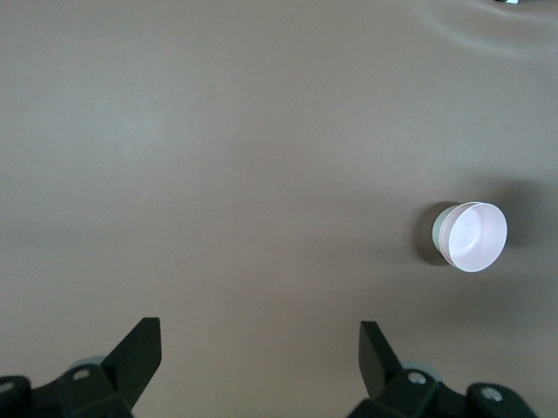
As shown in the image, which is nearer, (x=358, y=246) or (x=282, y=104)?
(x=282, y=104)

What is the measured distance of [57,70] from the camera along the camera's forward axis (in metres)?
0.520

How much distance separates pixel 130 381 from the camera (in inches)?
4.78

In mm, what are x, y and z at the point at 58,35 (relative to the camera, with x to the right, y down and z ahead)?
(-342, -272, 514)

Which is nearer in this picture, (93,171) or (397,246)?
(93,171)

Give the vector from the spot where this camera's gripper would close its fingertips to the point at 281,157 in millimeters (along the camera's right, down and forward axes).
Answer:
(9, -156, 405)

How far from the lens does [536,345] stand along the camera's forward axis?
66.2 centimetres

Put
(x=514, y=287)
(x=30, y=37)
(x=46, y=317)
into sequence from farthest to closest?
(x=514, y=287), (x=46, y=317), (x=30, y=37)

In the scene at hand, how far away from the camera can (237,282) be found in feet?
1.941

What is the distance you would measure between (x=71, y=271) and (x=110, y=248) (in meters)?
0.076

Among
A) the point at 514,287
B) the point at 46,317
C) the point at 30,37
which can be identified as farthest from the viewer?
the point at 514,287

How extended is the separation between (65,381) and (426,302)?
0.637 m

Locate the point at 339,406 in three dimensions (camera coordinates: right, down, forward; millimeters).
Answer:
(111, 371, 642)

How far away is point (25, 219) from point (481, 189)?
2.570 ft

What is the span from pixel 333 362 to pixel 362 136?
0.417 m

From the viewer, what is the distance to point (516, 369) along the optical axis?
2.183 feet

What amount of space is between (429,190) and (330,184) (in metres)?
0.181

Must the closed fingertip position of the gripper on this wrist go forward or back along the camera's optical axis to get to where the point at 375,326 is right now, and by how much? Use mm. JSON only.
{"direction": "back", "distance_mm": 22}

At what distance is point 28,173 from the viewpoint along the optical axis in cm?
53.7

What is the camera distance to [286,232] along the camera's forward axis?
1.927 feet

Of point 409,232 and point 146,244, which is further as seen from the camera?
point 409,232

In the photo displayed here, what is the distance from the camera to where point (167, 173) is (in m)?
0.556

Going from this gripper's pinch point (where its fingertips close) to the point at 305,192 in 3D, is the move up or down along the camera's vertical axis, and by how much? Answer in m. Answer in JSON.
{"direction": "up", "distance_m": 0.098}

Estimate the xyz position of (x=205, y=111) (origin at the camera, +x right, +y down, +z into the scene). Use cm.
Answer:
(-12.4, -16.4, 54.8)

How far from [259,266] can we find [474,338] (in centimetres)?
44.3

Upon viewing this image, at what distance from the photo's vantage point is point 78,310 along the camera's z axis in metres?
0.574

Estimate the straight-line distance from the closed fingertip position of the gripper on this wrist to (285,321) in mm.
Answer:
466
